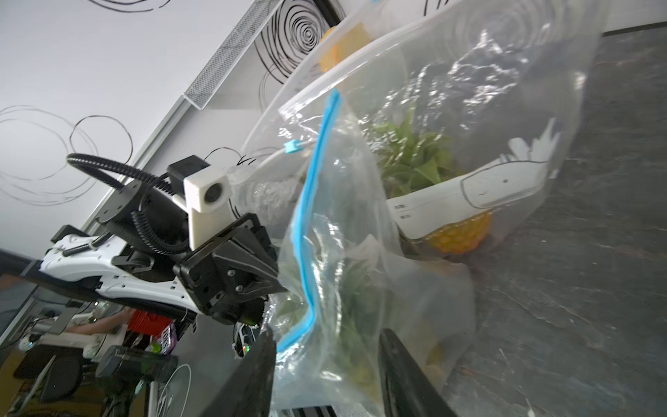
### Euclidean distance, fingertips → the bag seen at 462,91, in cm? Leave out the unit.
19.9

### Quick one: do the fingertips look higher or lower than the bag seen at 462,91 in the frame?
lower

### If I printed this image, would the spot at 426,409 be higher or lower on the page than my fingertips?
lower

